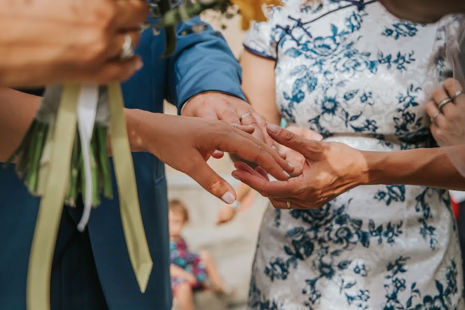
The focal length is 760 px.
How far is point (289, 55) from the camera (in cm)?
111.5
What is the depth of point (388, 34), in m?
1.087
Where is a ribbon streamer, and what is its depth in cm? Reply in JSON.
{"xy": [128, 189], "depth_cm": 75.3}
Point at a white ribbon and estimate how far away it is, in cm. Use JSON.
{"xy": [85, 142], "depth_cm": 72.4}
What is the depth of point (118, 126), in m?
0.744
